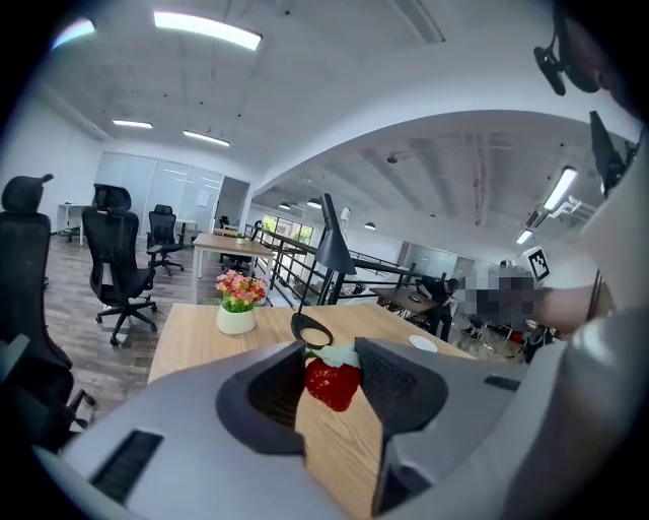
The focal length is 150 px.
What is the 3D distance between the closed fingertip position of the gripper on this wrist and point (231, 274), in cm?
43.4

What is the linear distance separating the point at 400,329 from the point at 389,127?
1496 mm

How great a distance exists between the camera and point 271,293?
7.727 ft

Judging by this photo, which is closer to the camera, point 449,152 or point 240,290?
point 240,290

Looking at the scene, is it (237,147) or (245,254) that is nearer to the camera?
(245,254)

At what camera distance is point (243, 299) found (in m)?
0.387

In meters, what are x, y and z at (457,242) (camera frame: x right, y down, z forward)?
(5.009, -0.807, 4.771)

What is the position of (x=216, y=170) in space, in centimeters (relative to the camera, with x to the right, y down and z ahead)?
(-332.2, -280.5, 357.6)

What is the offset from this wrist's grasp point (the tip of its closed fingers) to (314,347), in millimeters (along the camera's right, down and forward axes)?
(-49, 236, 372)

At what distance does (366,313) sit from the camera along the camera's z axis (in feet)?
3.034

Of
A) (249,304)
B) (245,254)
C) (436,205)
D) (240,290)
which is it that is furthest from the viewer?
(436,205)

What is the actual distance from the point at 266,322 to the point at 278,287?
1.804m

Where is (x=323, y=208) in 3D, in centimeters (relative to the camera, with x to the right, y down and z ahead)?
(-1.1, -20.2, 54.4)

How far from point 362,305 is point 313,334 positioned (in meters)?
0.573

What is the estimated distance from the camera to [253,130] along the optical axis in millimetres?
3104

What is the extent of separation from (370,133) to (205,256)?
4185 millimetres

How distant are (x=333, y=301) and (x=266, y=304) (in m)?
1.120

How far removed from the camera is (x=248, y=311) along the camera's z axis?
0.452 meters

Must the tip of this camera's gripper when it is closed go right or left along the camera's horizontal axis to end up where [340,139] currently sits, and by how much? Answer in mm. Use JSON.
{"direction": "right", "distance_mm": 137}

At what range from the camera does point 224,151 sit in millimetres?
3533

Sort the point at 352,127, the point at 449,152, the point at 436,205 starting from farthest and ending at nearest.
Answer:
the point at 436,205, the point at 449,152, the point at 352,127

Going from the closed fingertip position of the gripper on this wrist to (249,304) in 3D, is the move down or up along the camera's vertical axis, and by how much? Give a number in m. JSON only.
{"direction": "down", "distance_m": 0.078}

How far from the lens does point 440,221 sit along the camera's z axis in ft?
17.072

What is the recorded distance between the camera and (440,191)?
372.6cm

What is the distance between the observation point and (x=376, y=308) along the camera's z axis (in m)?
1.063

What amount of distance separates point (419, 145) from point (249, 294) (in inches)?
152.87

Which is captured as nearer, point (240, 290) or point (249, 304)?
point (240, 290)
